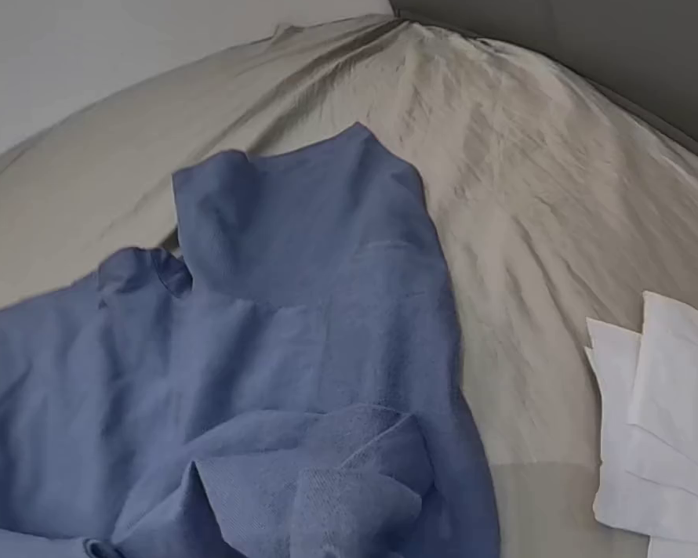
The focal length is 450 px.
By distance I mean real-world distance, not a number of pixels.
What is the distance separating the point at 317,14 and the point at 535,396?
3.830 ft

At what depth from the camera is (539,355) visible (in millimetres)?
172

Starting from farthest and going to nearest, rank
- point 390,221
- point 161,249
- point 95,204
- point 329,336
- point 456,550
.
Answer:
point 95,204 > point 161,249 > point 390,221 > point 329,336 > point 456,550

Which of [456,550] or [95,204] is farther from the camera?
[95,204]

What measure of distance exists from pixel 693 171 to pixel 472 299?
237 millimetres

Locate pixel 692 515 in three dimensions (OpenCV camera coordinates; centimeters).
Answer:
(11.9, 7.2, 10.6)

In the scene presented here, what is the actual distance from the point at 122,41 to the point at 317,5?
488 millimetres

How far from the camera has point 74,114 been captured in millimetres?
1027

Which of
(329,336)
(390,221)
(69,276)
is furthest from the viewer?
(69,276)

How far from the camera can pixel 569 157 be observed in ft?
0.985

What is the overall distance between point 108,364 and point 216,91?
1.886 feet

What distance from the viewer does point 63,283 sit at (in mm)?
318

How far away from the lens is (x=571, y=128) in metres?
0.339

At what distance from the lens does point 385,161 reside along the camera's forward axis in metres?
0.313

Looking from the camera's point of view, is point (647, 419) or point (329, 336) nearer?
point (647, 419)

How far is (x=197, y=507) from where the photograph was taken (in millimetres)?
130

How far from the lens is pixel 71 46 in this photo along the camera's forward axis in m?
0.934

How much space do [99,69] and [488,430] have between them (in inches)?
49.64

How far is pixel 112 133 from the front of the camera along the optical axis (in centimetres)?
66.8

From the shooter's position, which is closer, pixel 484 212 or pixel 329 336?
pixel 329 336

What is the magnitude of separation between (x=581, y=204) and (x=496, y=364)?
14.1 centimetres

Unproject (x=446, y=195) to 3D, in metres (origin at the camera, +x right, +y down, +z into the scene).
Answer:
(0.061, -0.054, 0.278)

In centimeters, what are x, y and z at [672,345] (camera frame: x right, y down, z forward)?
(12.9, 1.9, 14.7)
